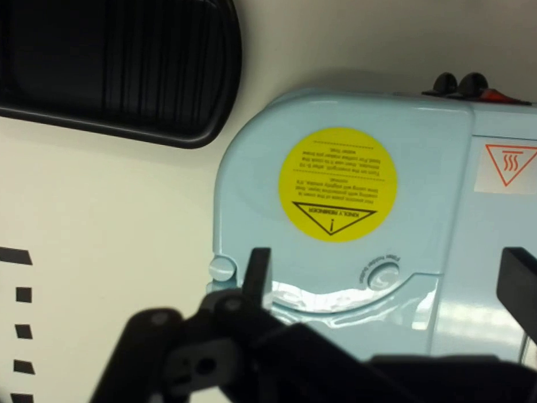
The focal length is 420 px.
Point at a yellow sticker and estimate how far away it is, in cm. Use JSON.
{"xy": [336, 183], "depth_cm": 23.2}
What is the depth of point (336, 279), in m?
0.25
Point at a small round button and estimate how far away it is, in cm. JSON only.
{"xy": [385, 277], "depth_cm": 24.8}
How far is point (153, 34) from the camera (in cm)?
40.8
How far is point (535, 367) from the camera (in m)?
0.27
